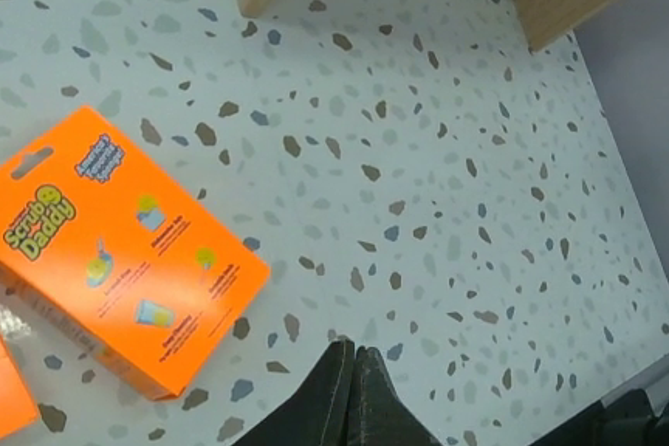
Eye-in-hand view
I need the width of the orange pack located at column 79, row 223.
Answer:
4.2in
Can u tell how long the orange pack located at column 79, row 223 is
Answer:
5.9in
